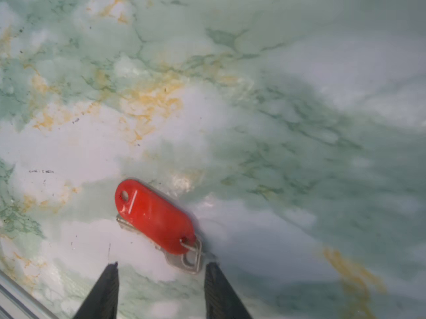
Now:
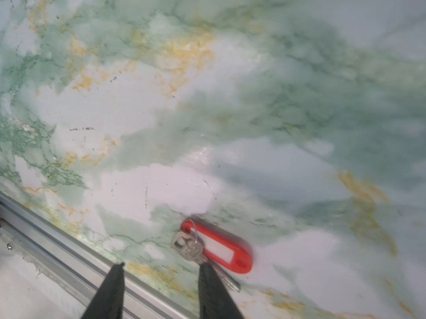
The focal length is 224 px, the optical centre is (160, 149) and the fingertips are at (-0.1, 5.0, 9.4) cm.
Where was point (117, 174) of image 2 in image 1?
[78, 225]
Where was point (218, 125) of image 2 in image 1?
[187, 181]
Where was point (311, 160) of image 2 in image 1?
[292, 231]
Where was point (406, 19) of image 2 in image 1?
[394, 81]
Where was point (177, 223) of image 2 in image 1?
[143, 290]
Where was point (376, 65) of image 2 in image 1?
[360, 130]
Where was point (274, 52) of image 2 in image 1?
[246, 106]
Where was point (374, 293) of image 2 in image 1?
out of view
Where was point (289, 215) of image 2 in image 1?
[269, 294]
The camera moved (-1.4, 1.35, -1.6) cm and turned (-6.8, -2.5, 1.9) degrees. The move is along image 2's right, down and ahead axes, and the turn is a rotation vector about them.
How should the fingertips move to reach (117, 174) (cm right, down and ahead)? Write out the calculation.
In image 1: (78, 225)
Lens distortion: small
With the camera's turn undone = (78, 225) rotated by (6.8, 2.5, -1.9) degrees = (93, 198)
Parallax in x = 93 - 117 = -24 px
Pixels from centre = 93 - 160 = -67 px
Depth = (focal length · move right - pixels from centre · move ahead) / parallax = (224 · (-1.4) - (-67) · (-1.6)) / (-24) = (-313.6 - 107.2) / (-24) = -420.8 / (-24) = 17.5 cm
Right of the camera = (x - centre x) · depth / focal length = (117 - 160) · 17.5 / 224 = -3.4 cm
Down from the camera = (y - centre y) · depth / focal length = (174 - 149) · 17.5 / 224 = 2.0 cm
Offset = (right, down, depth) - fingertips = (-3.4, 2.0, 17.5) - (-0.1, 5.0, 9.4) = (-3.3, -3.0, 8.1) cm
Between the fingers? no
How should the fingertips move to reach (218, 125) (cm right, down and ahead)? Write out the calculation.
In image 1: (187, 181)
Lens distortion: small, but non-square pixels can throw off triangulation
Depth ≈ 12.2 cm
Right of the camera = (x - centre x) · depth / focal length = (218 - 160) · 12.2 / 224 = 3.2 cm
Down from the camera = (y - centre y) · depth / focal length = (125 - 149) · 12.2 / 224 = -1.3 cm
Offset = (right, down, depth) - fingertips = (3.2, -1.3, 12.2) - (-0.1, 5.0, 9.4) = (3.3, -6.3, 2.8) cm
Between the fingers? no
